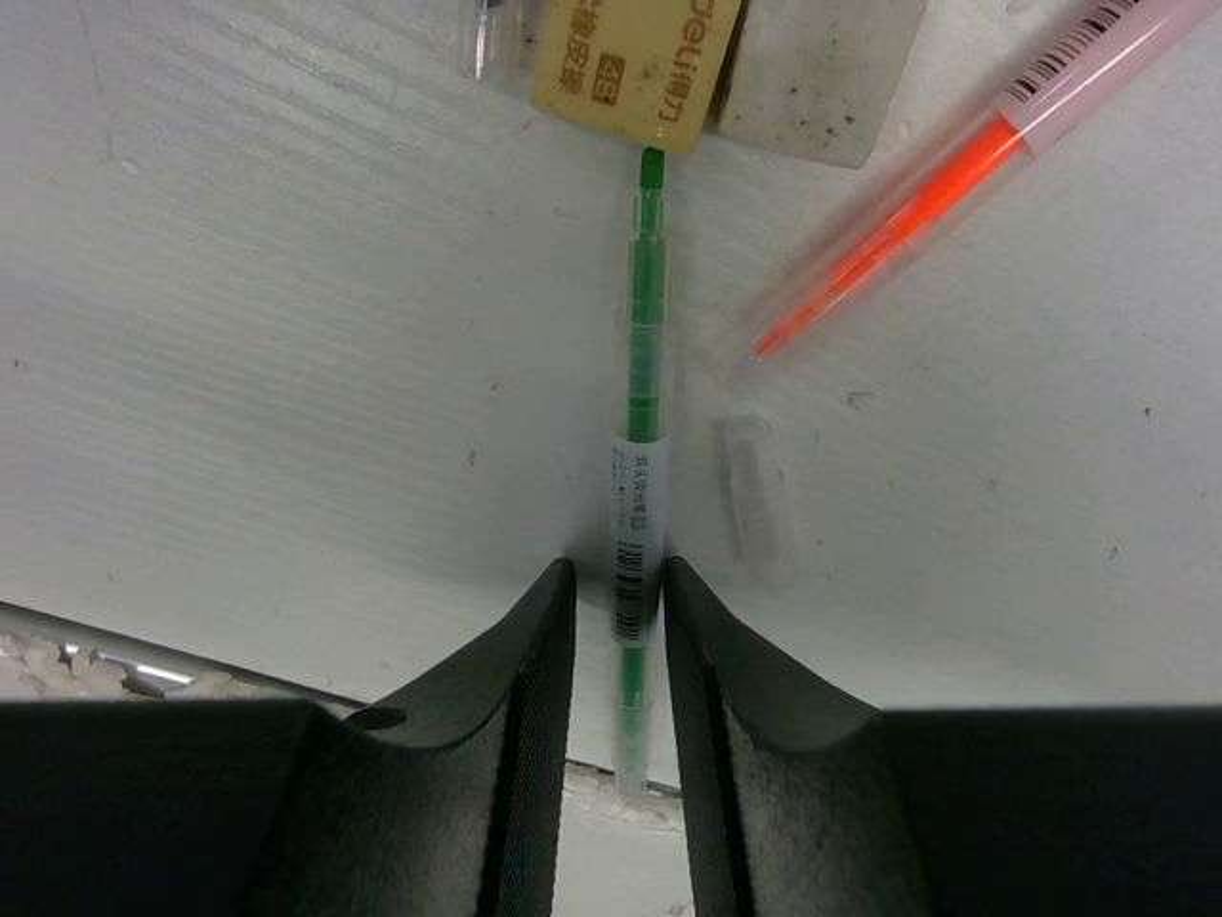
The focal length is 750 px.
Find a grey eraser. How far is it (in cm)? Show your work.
Position in the image: (816, 71)
Edges: (738, 47), (894, 86)
Apparent span = √((894 - 738)² + (86 - 47)²) = 161 px
Physical span ≈ 2.0 cm
Depth = focal length · physical span / apparent span = 750 · 2.0 / 161 = 9.3 cm
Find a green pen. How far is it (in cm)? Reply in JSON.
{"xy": [638, 463], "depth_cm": 13.3}
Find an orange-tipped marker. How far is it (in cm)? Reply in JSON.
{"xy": [1121, 37], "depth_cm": 9.1}
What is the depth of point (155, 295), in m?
0.119
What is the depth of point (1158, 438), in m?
0.131
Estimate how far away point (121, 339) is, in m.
0.124
